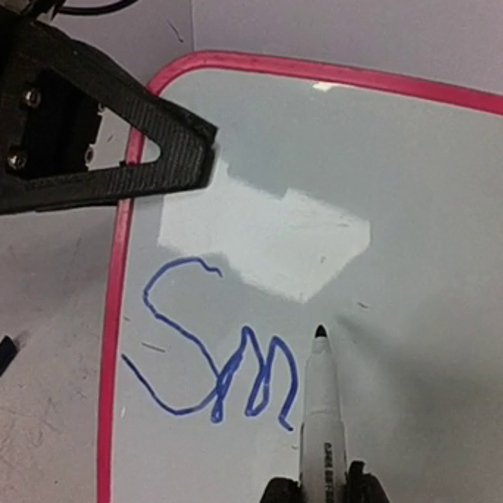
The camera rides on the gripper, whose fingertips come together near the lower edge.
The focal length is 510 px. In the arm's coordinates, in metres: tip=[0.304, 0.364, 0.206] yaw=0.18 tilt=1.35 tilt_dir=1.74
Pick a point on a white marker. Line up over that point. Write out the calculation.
White marker: at (322, 462)
Going straight down, the gripper lands at: (331, 497)
Gap right in the picture: about -0.001 m
Gap up in the picture: about 0.006 m
Picture right, in the arm's axes = (cos(yaw), sin(yaw)) = (cos(0.18), sin(0.18)) = (0.984, 0.179)
Picture up, in the arm's axes = (-sin(yaw), cos(yaw)) = (-0.179, 0.984)
Move = gap right * picture right + gap up * picture up = -0.001 * (0.984, 0.179) + 0.006 * (-0.179, 0.984) = (-0.002, 0.006) m
Target = tip + move = (0.304, 0.364) + (-0.002, 0.006) = (0.302, 0.370) m
Distance to move = sqrt((-0.002)^2 + 0.006^2) = 0.006 m
Lined up before moving (within 0.02 m)? 0.006 < 0.02, so yes
